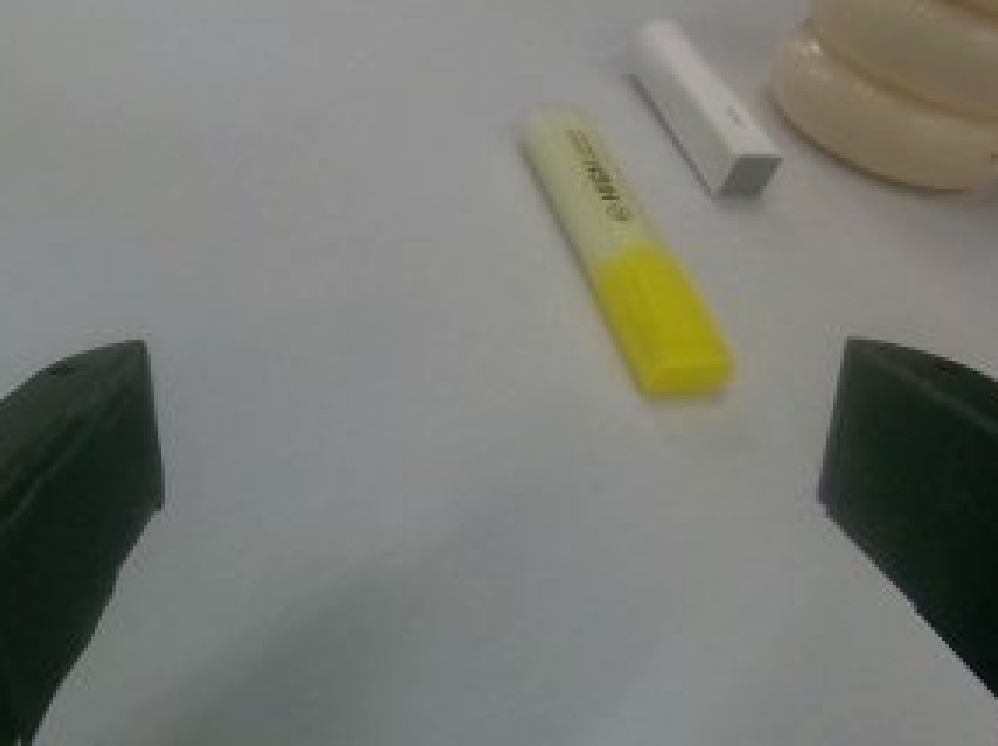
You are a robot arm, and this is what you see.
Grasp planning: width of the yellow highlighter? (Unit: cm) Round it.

about 2 cm

